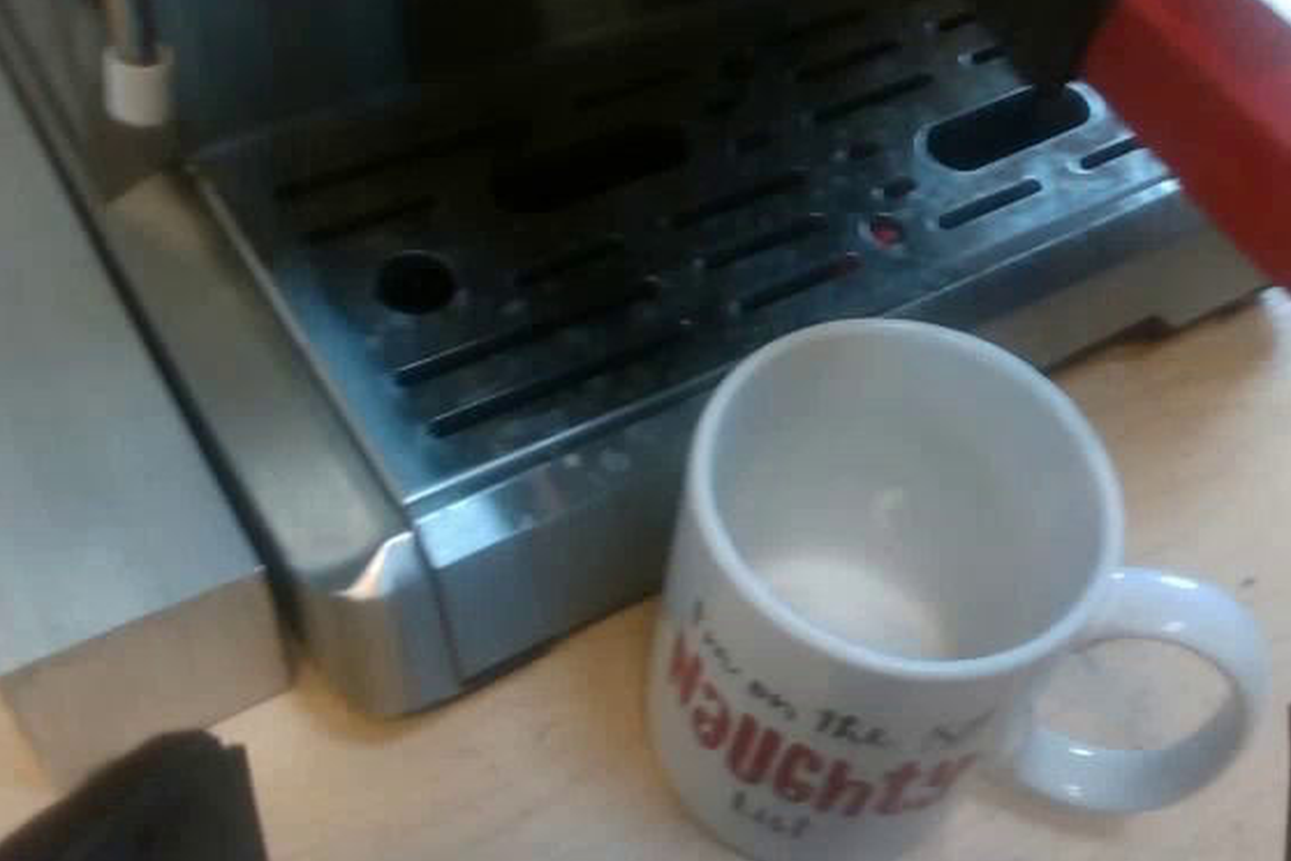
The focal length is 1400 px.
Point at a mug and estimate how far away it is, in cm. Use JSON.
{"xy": [880, 593], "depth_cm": 33.9}
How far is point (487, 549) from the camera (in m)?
0.284
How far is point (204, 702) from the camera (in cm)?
29.9
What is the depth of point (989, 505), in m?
0.300
